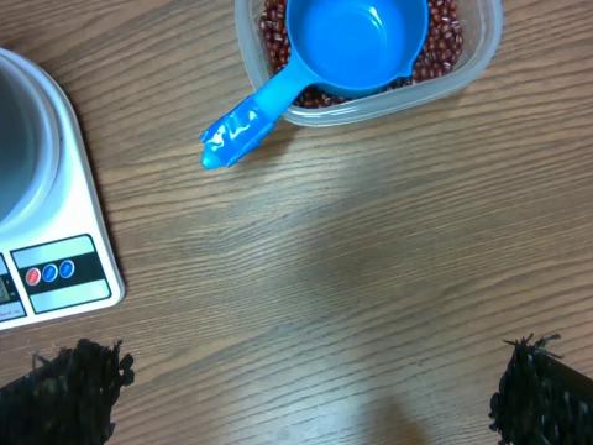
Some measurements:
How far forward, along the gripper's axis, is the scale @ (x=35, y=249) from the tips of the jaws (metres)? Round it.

The approach-axis offset between the TCP and the scale @ (x=35, y=249) is 0.20 m.

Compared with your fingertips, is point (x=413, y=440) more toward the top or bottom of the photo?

Point (x=413, y=440) is closer to the bottom edge than the fingertips.

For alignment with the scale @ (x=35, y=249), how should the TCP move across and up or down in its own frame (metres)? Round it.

To center the scale @ (x=35, y=249) on the tool axis, the gripper moves 0.22 m left and 0.08 m down.

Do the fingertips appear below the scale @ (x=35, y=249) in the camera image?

Yes.

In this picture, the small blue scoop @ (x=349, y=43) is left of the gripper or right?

In this image, the small blue scoop @ (x=349, y=43) sits on the gripper's right.

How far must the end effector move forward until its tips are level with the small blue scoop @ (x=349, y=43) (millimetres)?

The forward offset of the small blue scoop @ (x=349, y=43) from the gripper's fingertips along the tool axis is 221 mm.

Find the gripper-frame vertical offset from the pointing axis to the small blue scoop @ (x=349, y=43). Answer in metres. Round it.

In the end effector's frame, the vertical correction needed to align with the small blue scoop @ (x=349, y=43) is 0.07 m up.

